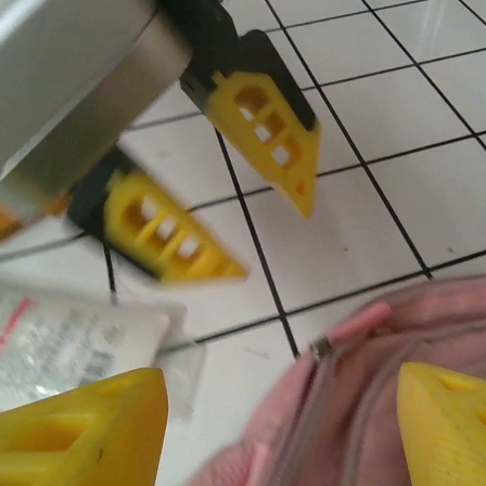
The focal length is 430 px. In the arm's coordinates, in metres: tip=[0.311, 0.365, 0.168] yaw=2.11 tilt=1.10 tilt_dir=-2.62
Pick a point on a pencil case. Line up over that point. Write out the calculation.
Pencil case: pixel (23, 335)
Going straight down, the gripper lands at: (275, 452)
Gap right in the image: about -0.147 m
Gap up in the image: about 0.073 m
Image right, in the arm's axes = (cos(yaw), sin(yaw)) = (cos(2.11), sin(2.11)) = (-0.513, 0.858)
Image up, in the arm's axes = (-sin(yaw), cos(yaw)) = (-0.858, -0.513)
Move = gap right * image right + gap up * image up = -0.147 * (-0.513, 0.858) + 0.073 * (-0.858, -0.513) = (0.013, -0.164) m
Target = tip + move = (0.311, 0.365) + (0.013, -0.164) = (0.324, 0.201) m
Distance to move = sqrt(0.013^2 + (-0.164)^2) = 0.165 m
Already lined up (within 0.02 m)? 0.165 >= 0.02, so no
